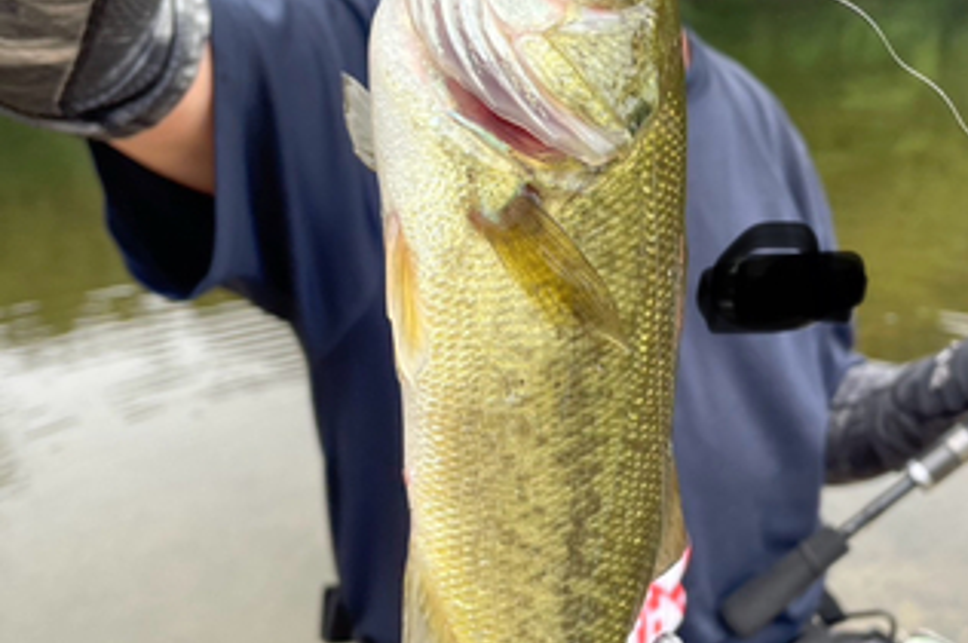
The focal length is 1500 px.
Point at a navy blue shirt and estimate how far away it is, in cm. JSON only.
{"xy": [344, 323], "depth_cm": 90.1}
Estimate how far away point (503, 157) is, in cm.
63.9
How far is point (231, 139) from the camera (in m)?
0.83
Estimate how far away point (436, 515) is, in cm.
65.7
